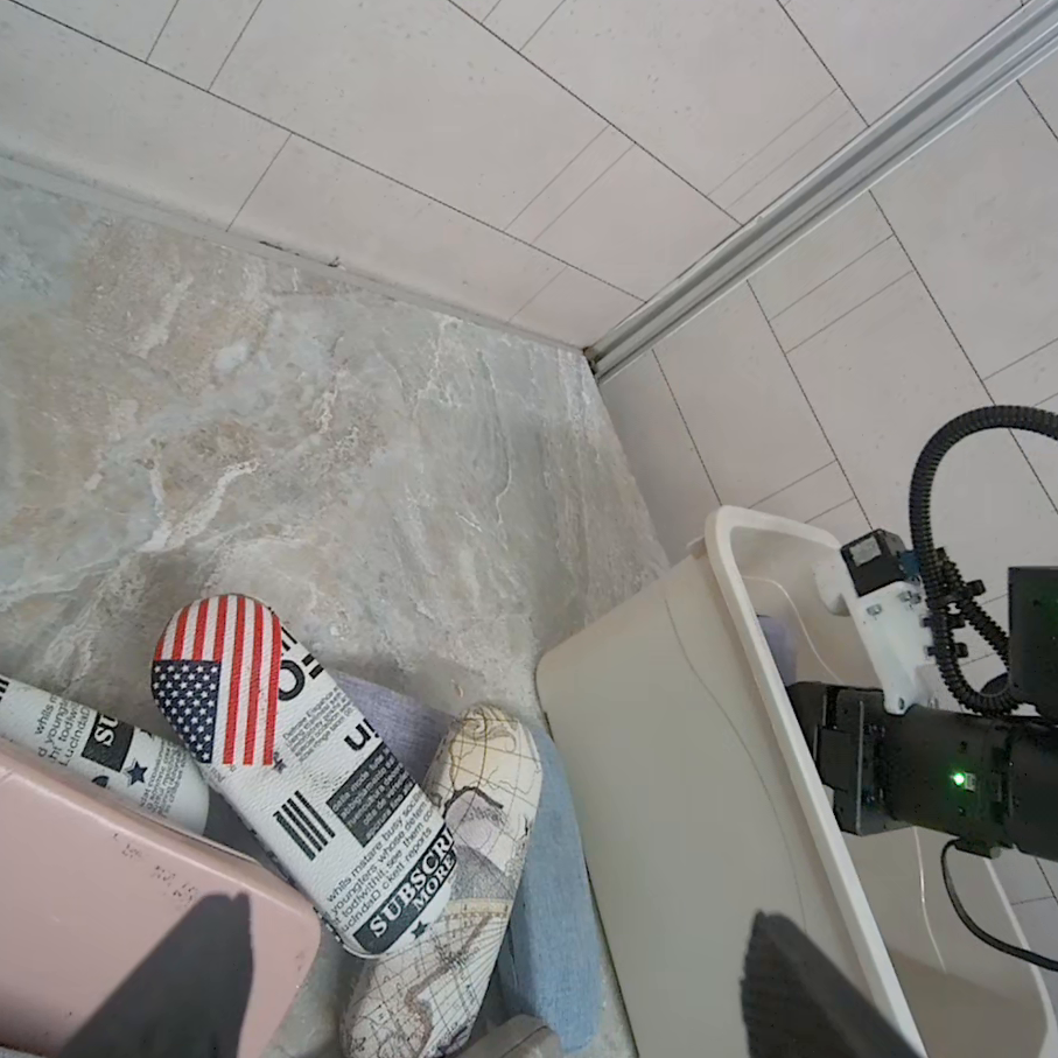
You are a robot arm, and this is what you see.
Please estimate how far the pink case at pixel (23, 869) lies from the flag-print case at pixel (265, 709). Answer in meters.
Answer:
0.098
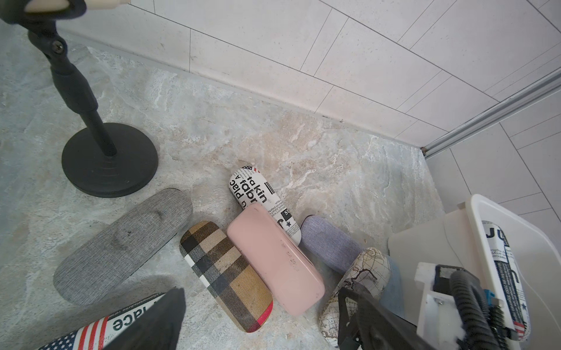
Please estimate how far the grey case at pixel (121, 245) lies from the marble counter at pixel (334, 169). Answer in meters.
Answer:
0.407
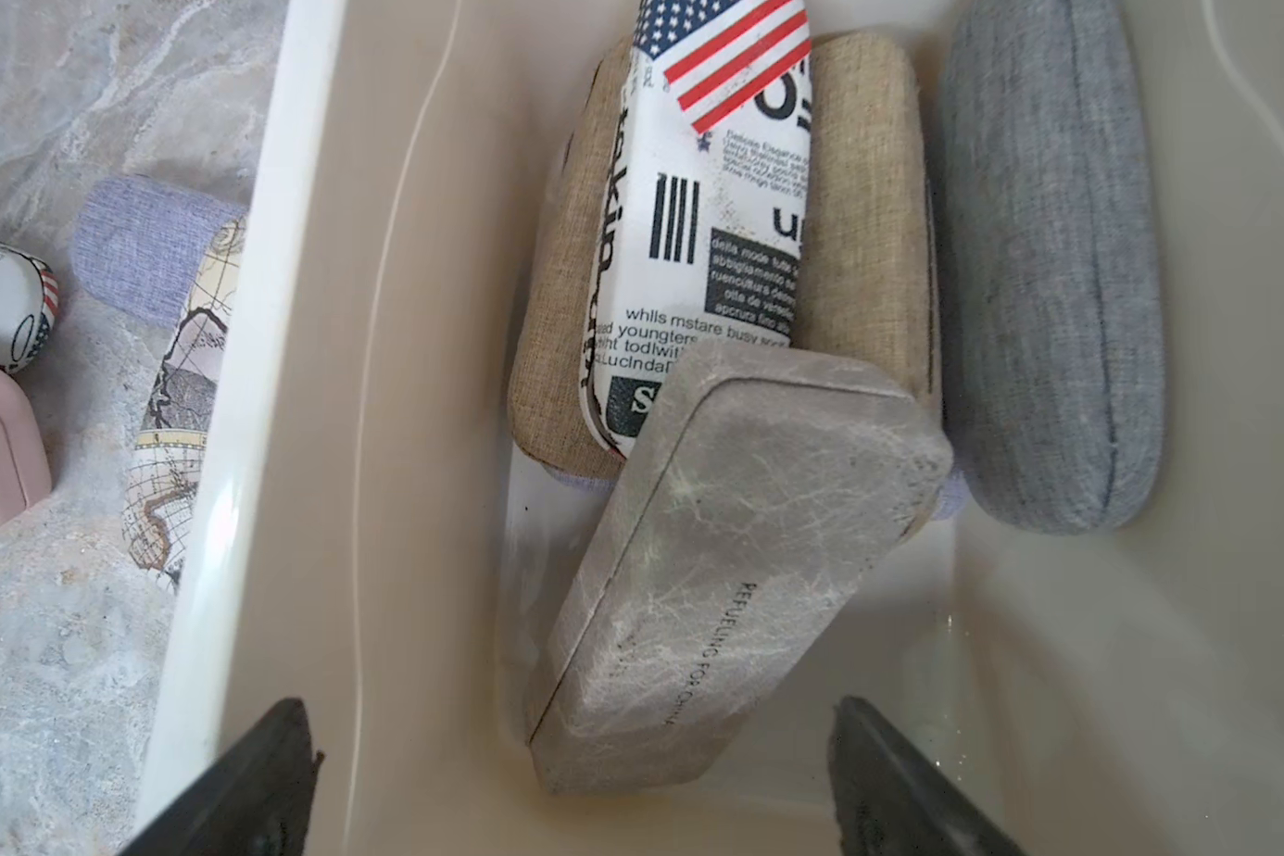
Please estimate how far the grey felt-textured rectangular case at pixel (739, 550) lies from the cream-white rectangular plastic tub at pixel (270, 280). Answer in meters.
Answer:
0.122
